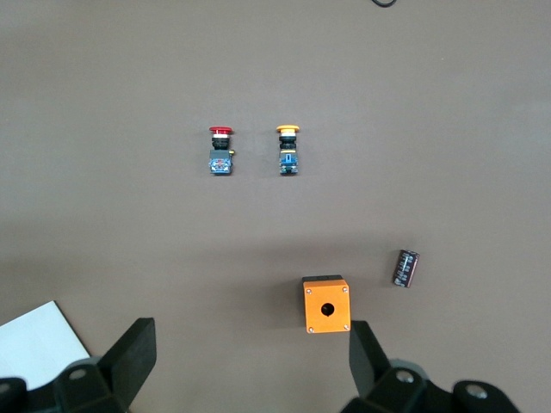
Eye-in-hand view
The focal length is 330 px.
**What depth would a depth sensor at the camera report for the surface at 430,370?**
approx. 24.3 in

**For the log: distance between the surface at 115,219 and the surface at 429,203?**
approx. 22.1 in

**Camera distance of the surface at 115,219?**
approx. 23.5 in

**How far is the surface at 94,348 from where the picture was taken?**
approx. 24.3 in

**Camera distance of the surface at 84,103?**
approx. 22.8 in

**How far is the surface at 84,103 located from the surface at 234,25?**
approx. 11.6 in

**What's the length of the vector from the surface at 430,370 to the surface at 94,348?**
approx. 24.7 in

